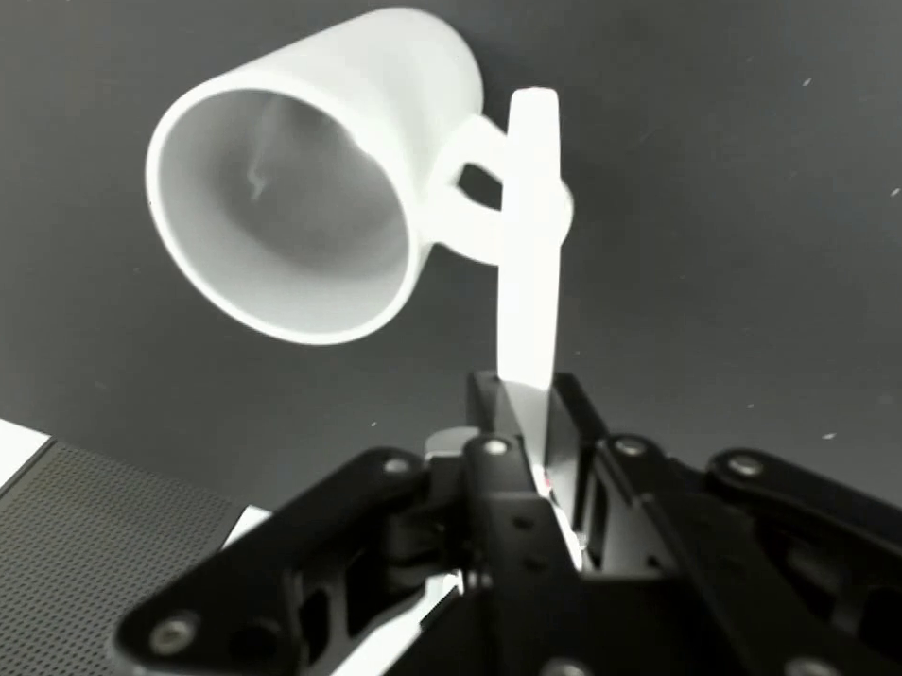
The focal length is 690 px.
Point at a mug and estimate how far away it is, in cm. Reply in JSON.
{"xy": [311, 149], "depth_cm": 28.0}
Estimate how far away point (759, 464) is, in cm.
12.0
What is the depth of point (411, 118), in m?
0.20
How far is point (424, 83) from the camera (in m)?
0.22
